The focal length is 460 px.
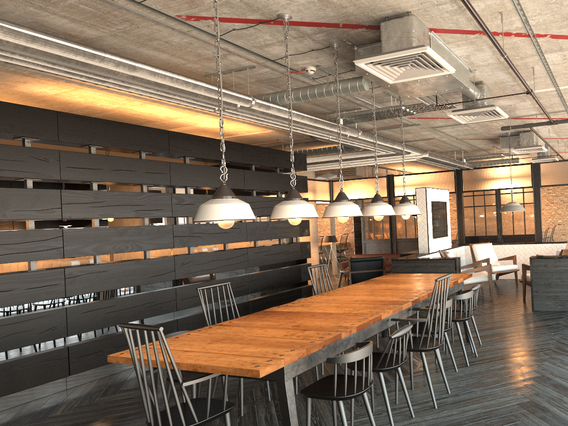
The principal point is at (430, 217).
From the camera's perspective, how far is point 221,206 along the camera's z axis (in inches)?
108

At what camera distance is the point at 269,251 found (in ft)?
23.6

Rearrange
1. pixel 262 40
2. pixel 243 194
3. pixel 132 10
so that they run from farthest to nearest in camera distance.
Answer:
pixel 243 194, pixel 262 40, pixel 132 10

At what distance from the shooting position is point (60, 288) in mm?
4487

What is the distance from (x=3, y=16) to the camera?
3290 mm

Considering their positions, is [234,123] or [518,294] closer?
[234,123]

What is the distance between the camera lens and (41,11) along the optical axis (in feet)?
10.7

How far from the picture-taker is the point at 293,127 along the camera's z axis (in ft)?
18.9

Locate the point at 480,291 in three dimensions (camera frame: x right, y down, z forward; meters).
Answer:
(0.99, 1.47, 9.17)

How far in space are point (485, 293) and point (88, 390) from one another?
6.21 m

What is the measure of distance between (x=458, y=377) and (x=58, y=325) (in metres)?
3.89

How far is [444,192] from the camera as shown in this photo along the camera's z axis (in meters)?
9.97

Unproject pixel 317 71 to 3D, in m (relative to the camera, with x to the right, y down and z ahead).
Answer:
(-1.19, -1.53, 4.82)

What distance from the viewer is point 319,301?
4.28 metres

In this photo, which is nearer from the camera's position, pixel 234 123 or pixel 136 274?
pixel 136 274

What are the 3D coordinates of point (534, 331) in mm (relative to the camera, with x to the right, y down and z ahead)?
(1337, 1448, 5873)

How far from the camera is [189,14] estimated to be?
11.2ft

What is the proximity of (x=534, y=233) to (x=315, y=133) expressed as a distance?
6.63 metres

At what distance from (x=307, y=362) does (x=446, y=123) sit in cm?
579

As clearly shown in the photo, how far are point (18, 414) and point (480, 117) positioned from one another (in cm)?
536

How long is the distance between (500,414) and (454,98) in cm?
412

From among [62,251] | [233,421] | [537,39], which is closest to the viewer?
[233,421]

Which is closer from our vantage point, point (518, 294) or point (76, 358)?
point (76, 358)
